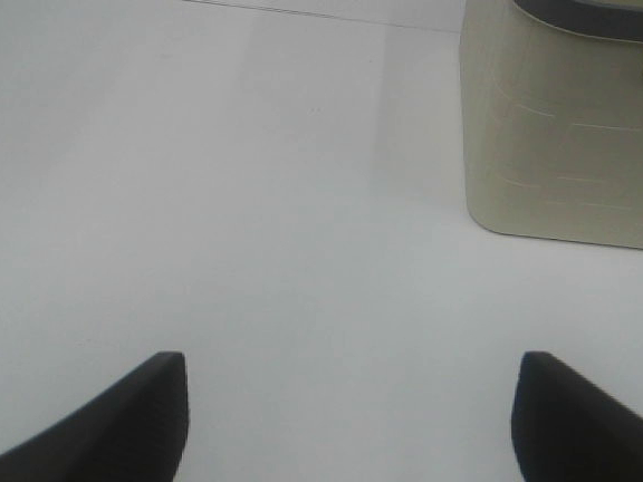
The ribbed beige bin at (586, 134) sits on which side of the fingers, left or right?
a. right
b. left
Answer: a
